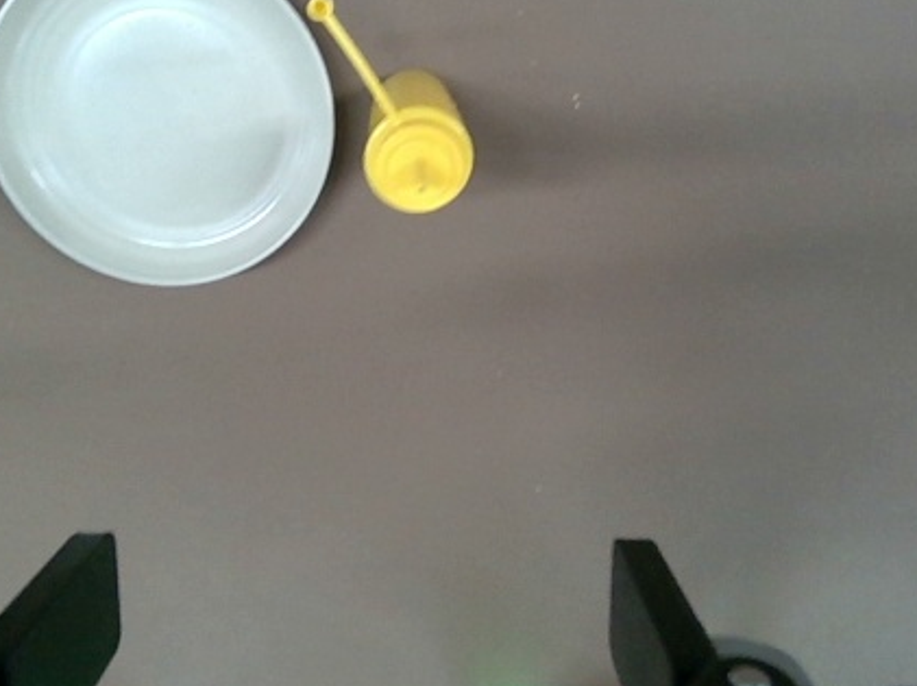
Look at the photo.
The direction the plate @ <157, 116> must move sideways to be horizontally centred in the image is right.
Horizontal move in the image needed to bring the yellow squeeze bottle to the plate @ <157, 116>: left.
